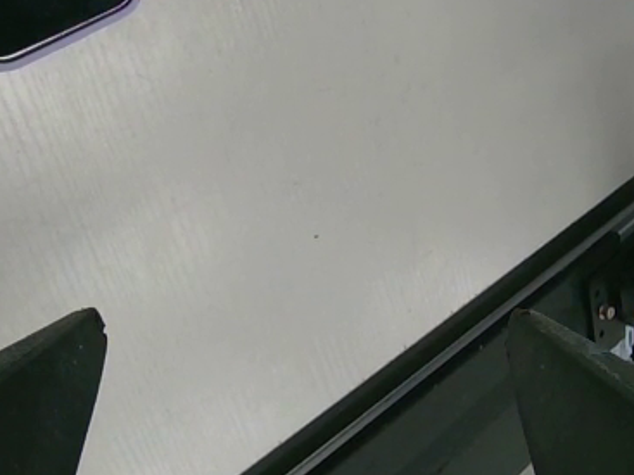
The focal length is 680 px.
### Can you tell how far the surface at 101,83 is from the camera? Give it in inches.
11.0

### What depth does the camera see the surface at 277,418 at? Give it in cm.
36.9

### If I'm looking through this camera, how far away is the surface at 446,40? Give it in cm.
39.8

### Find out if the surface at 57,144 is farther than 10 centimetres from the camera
Yes

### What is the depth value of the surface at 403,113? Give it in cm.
38.8

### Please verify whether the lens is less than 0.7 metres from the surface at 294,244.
Yes

